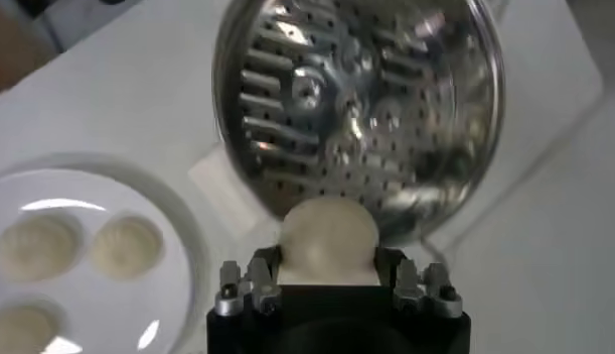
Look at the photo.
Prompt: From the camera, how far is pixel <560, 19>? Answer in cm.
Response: The camera is 59.5 cm from pixel <560, 19>.

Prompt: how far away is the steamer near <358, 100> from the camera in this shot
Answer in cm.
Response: I'd estimate 37.3 cm.

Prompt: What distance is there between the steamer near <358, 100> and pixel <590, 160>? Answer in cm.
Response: The distance is about 58.2 cm.

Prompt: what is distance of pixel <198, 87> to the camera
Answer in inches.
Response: It's 18.4 in away.

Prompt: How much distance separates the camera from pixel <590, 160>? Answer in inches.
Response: 25.5 in, roughly.

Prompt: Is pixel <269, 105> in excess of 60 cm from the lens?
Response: no

